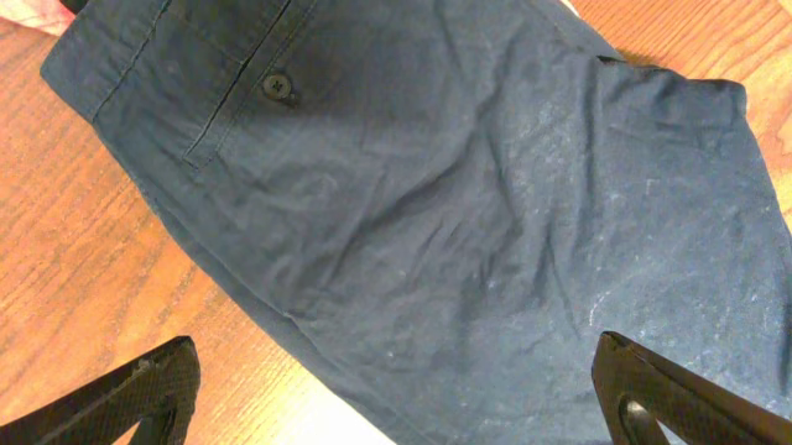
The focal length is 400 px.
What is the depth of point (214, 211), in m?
0.243
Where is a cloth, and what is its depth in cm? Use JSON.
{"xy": [460, 195], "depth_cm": 24.7}
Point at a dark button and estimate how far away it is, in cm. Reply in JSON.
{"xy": [276, 82], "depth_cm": 23.4}
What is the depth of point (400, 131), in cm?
24.3
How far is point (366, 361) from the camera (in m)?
0.251
